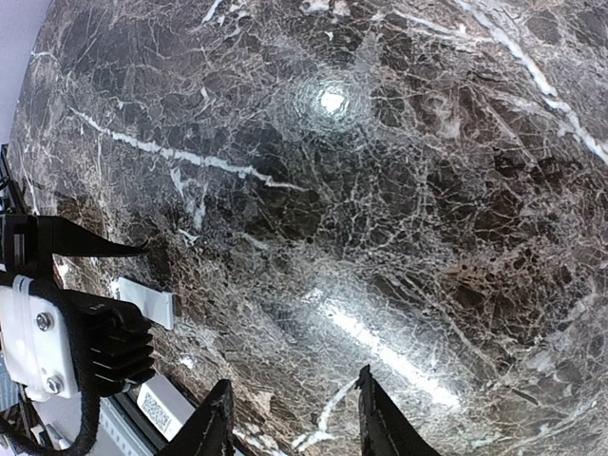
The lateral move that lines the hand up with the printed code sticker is 108 millimetres left.
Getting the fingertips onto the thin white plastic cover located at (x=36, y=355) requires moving 99 millimetres left, 5 millimetres up and 2 millimetres back.
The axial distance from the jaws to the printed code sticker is 61 millimetres.
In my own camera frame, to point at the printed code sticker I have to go down.
